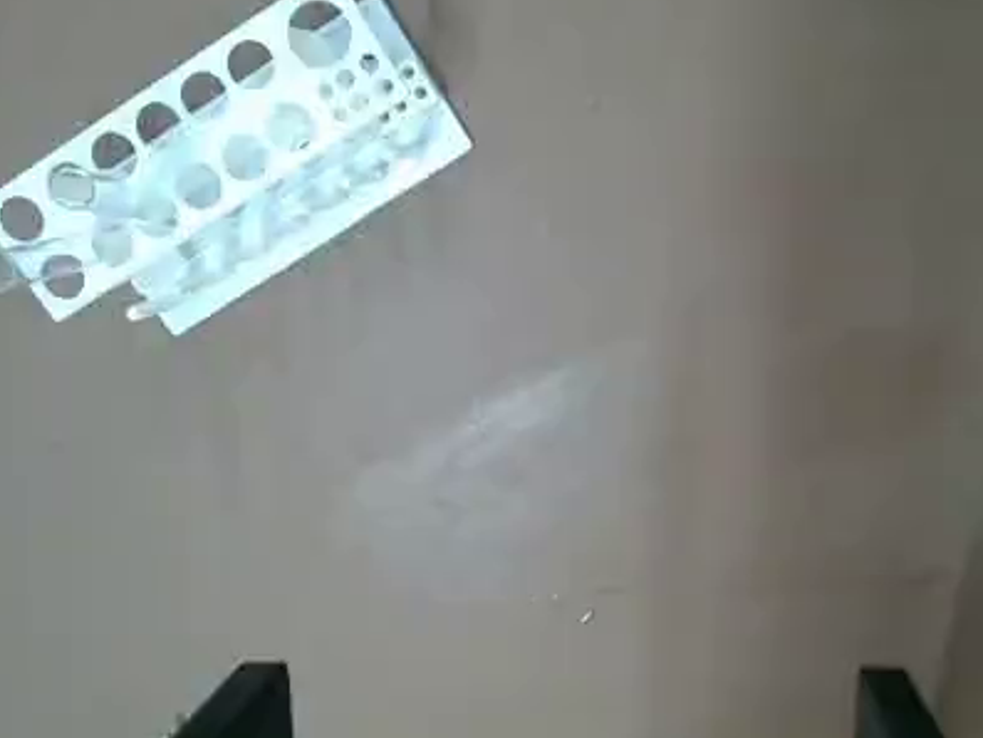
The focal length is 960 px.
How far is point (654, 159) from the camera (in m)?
0.565
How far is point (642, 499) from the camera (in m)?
0.616
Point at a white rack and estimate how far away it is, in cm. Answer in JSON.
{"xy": [211, 162], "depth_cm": 47.4}
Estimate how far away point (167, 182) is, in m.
0.477
